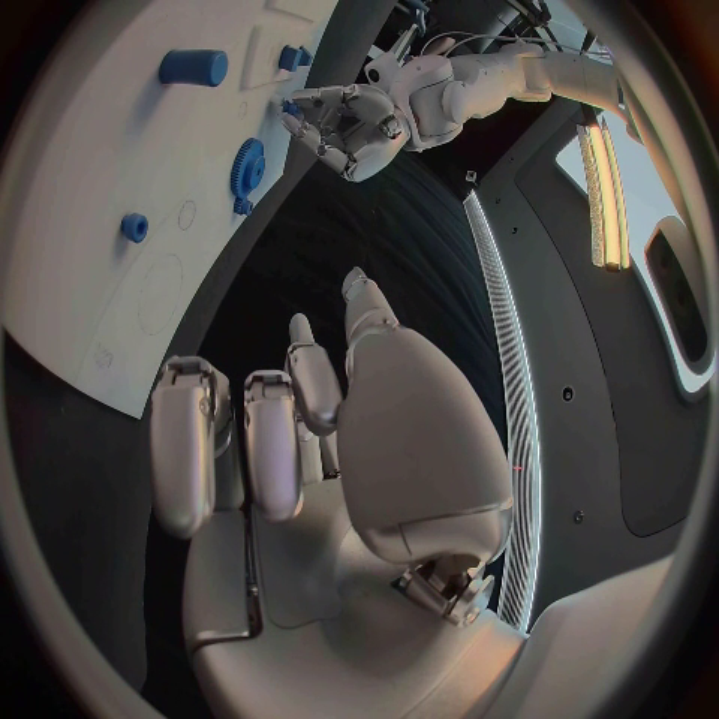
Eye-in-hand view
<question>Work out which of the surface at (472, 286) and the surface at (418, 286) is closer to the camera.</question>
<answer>the surface at (418, 286)</answer>
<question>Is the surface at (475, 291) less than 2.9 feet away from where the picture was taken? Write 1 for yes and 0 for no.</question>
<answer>0</answer>
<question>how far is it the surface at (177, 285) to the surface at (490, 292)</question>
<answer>8.1 feet</answer>
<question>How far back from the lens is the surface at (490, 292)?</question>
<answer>6.2 feet</answer>
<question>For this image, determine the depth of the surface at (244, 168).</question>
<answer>0.6 feet</answer>
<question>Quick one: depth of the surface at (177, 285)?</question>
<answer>0.5 feet</answer>
